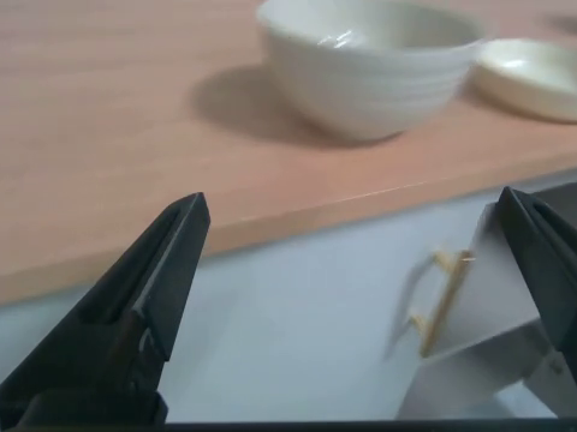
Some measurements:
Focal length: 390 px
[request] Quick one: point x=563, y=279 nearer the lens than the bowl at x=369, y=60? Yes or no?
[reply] Yes.
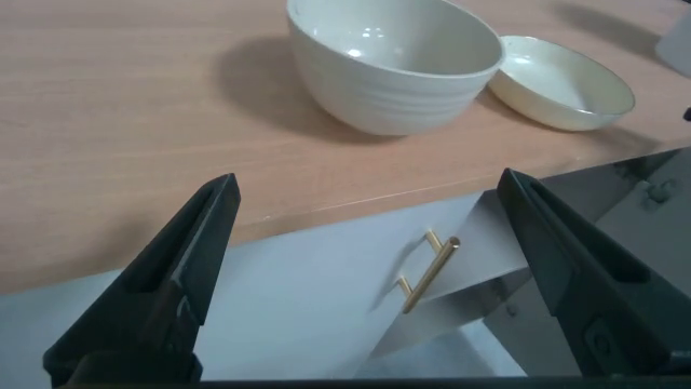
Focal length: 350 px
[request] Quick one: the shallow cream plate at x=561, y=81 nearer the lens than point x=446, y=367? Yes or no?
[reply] Yes.
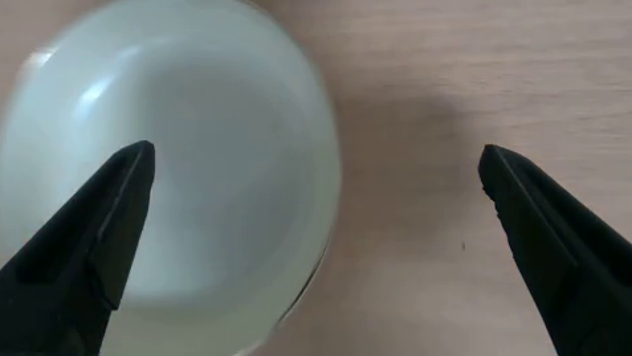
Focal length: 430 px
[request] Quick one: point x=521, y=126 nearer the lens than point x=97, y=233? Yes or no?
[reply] No.
